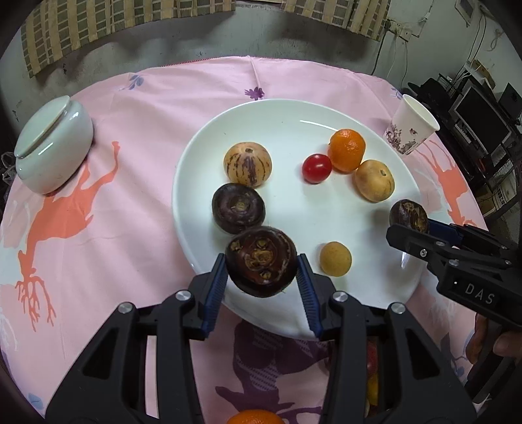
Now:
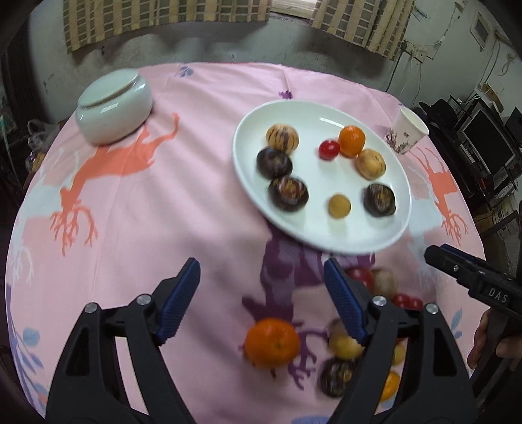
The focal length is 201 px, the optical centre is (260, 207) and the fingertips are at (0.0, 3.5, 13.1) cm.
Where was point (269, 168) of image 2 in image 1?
[230, 220]
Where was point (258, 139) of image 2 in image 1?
[216, 167]
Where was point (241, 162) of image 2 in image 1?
[189, 212]
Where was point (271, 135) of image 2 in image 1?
[230, 164]
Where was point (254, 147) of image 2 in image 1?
[210, 180]
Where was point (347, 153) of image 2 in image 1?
[342, 168]
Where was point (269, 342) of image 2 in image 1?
out of view
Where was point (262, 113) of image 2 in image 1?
[221, 125]
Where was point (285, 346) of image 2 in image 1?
out of view
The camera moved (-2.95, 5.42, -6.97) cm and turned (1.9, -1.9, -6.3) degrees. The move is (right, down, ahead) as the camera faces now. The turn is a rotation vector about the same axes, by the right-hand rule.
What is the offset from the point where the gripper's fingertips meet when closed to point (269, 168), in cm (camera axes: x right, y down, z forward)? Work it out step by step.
Match in image 1: (230, 220)
Lens distortion: small
Without the rotation = (230, 220) rotated by (-1.9, 1.9, 6.3) degrees = (235, 224)
Shift in y = 224 − 168 = 56 px
Pixels from centre = 224 − 207 = 17 px
Depth = (focal length × move down − pixels from centre × move ahead) ÷ shift = (201 × 5.42 − 17 × (-6.97)) ÷ 56 = (1089.42 − (-118.49)) ÷ 56 = 1207.91 ÷ 56 = 21.6 cm
Right of the camera = (x − centre x) × depth ÷ focal length = (269 − 260) × 21.6 ÷ 201 = 1.0 cm
Down from the camera = (y − centre y) × depth ÷ focal length = (168 − 207) × 21.6 ÷ 201 = -4.2 cm
From the fingertips = (right, down, depth) − fingertips = (1.0, -4.2, 21.6) − (0.0, 3.5, 13.1) = (1.0, -7.7, 8.5) cm
Between the fingers? no
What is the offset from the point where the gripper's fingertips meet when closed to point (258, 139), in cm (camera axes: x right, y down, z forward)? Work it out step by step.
Match in image 1: (216, 167)
Lens distortion: small
Without the rotation = (216, 167) rotated by (-1.9, 1.9, 6.3) degrees = (227, 170)
Shift in x = 227 − 258 = -31 px
Pixels from centre = 227 − 260 = -33 px
Depth = (focal length × move right − pixels from centre × move ahead) ÷ shift = (201 × (-2.95) − (-33) × (-6.97)) ÷ (-31) = (-592.95 − 230.01) ÷ (-31) = -822.96 ÷ (-31) = 26.5 cm
Right of the camera ≈ -0.3 cm
Down from the camera ≈ -9.3 cm
From the fingertips = (right, down, depth) − fingertips = (-0.3, -9.3, 26.5) − (0.0, 3.5, 13.1) = (-0.3, -12.8, 13.4) cm
Between the fingers? no
